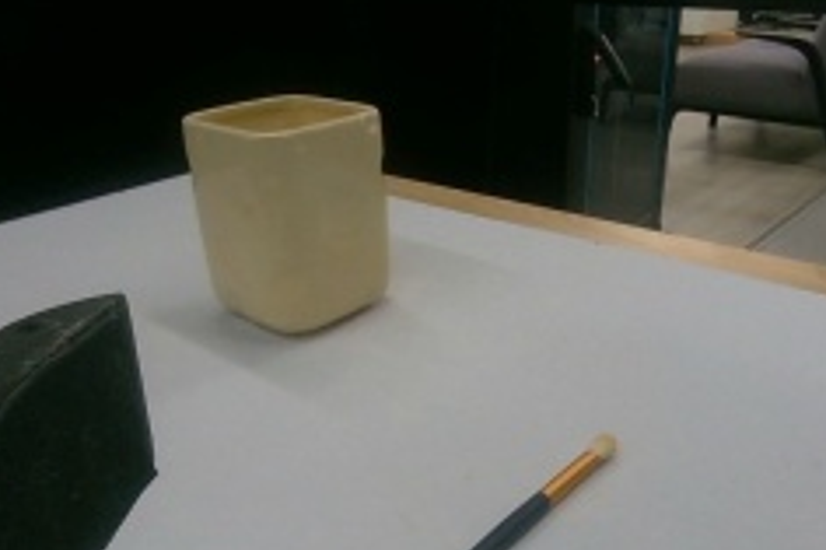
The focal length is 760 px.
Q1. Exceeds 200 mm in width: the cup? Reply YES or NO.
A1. NO.

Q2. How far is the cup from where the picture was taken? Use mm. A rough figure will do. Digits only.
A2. 361

